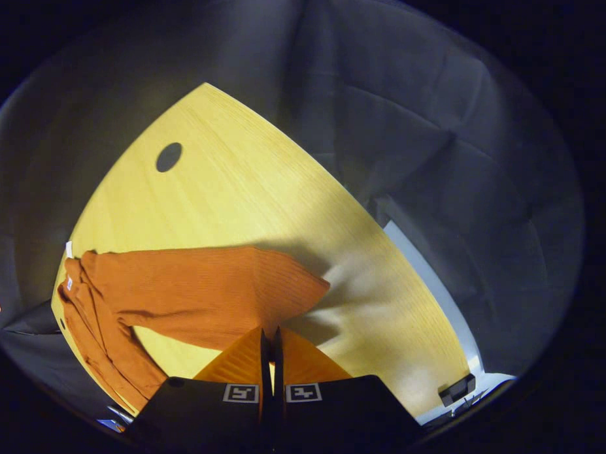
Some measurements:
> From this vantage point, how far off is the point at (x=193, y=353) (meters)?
0.191 meters.
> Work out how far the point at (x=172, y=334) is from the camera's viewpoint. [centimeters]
19.3 centimeters.
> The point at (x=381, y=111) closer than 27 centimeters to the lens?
No.
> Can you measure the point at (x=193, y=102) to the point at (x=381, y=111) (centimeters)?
40.6 centimeters.
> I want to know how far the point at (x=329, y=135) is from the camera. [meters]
0.572 meters.
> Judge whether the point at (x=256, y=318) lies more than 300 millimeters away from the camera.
No.
